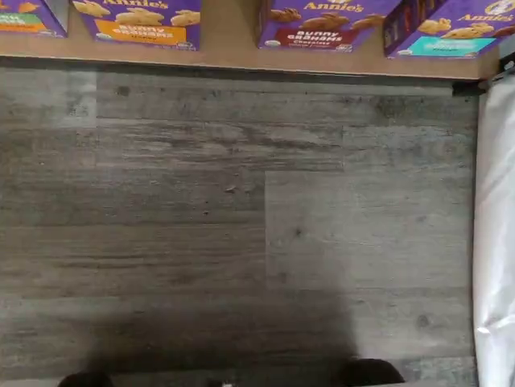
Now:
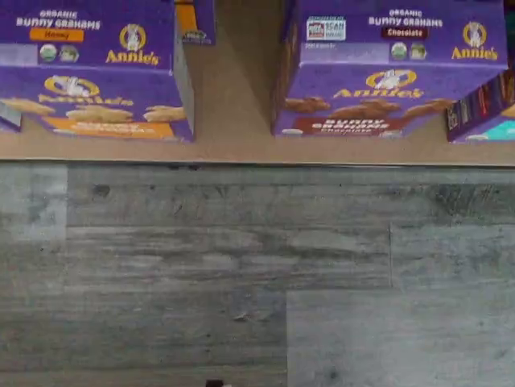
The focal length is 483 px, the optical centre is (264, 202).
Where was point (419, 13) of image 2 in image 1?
out of view
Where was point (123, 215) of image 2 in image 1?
[140, 110]
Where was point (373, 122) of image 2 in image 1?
[331, 34]
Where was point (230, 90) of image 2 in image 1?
[225, 12]
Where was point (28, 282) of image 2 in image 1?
[68, 159]
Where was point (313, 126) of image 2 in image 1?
[288, 37]
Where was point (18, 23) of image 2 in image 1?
out of view
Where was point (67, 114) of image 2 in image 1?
[116, 16]
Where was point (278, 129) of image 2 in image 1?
[262, 40]
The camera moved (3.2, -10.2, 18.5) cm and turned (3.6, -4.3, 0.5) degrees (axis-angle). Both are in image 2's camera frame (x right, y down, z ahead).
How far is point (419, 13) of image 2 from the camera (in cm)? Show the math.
Same point in image 1: out of view, so can't triangulate
Estimated depth ≈ 31.2 cm
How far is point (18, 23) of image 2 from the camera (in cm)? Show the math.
Same point in image 1: out of view, so can't triangulate
Estimated depth ≈ 29.3 cm
